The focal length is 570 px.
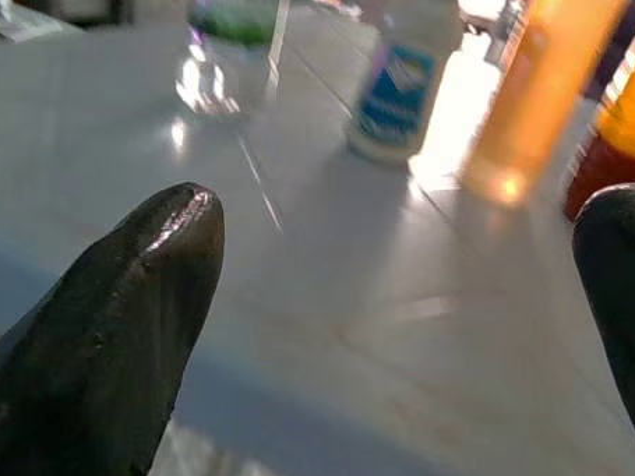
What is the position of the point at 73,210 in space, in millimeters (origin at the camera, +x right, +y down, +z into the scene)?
(-102, -12, 245)

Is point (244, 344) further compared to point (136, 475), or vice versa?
point (244, 344)

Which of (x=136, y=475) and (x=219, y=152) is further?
(x=219, y=152)

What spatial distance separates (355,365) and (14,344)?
15.6cm

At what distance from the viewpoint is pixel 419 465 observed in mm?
186

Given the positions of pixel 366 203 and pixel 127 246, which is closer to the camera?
pixel 127 246

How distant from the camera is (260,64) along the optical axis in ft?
1.205

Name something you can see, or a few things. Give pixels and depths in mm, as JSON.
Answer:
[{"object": "bottles", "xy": [409, 55], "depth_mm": 355}]

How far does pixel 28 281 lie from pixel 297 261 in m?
0.104

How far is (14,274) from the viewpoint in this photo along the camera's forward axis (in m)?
0.214

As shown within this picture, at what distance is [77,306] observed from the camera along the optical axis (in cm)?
6.7

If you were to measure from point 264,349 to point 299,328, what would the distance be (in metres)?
0.018

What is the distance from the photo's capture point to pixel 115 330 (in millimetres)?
66

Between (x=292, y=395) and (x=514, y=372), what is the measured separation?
0.092 metres

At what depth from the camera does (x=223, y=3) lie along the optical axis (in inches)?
13.69

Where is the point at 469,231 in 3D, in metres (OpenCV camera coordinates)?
(0.088, -0.004, 0.325)

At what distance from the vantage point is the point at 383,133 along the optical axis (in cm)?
37.6

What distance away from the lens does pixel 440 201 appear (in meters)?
0.345
